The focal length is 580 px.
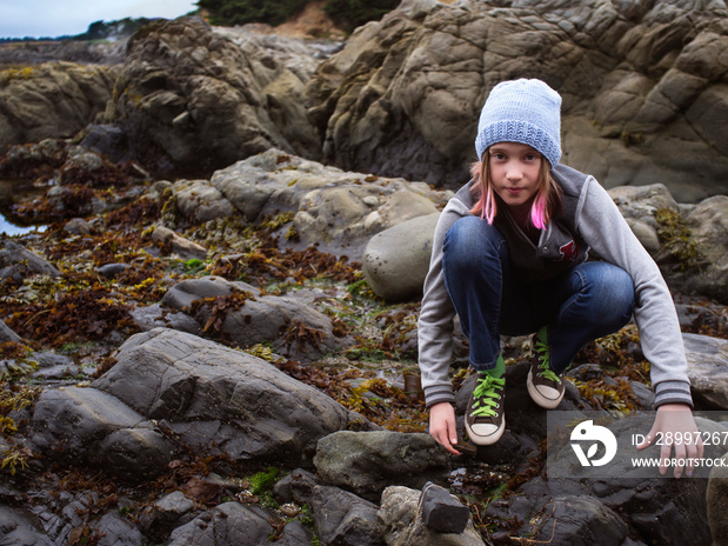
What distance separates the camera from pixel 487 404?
10.6ft

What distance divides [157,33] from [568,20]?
11.4 meters

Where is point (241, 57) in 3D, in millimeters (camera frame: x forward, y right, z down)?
(17777, -3774, -6657)

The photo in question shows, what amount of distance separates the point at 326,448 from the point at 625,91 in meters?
11.4

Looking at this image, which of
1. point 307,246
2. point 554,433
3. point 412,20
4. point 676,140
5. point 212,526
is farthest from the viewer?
point 412,20

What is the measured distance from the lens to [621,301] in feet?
9.12

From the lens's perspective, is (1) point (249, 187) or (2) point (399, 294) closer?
(2) point (399, 294)

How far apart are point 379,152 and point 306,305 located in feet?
29.0

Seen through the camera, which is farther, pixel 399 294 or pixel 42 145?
pixel 42 145

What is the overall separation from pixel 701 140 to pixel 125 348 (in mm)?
11181

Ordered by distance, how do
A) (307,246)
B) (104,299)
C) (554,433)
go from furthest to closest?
1. (307,246)
2. (104,299)
3. (554,433)

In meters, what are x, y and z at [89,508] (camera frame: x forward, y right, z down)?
(2.96, -1.41, 1.21)

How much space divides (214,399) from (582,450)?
2130mm

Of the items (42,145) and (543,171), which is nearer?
(543,171)

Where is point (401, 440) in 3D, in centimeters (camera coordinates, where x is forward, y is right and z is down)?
(312, 20, 91)

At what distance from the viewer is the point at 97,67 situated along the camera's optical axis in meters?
21.0

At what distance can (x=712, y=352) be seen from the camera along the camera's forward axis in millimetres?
4514

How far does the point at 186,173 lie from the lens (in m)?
15.8

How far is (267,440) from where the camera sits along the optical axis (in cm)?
331

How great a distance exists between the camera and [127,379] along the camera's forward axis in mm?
3635

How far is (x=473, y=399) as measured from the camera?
3.30 m

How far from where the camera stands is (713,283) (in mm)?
7147

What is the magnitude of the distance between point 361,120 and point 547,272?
38.4ft
